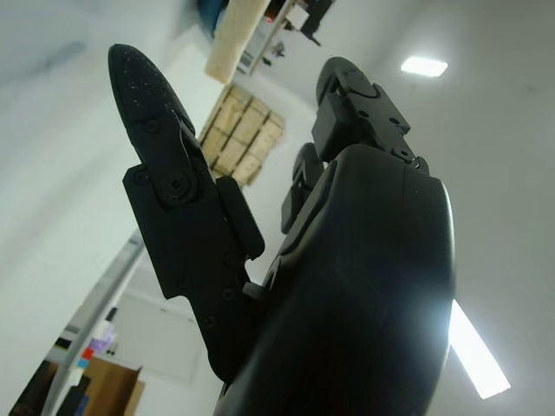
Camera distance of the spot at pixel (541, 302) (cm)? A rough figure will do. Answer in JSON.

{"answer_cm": 161}

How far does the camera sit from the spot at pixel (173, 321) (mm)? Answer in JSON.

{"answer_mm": 3672}

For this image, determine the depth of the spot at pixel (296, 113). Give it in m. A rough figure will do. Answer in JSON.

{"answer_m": 3.88}

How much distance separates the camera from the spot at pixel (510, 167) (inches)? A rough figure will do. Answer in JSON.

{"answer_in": 83}

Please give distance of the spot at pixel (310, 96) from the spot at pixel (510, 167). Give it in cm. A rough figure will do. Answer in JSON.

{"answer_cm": 268}

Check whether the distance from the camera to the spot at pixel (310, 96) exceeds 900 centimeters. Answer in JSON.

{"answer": false}

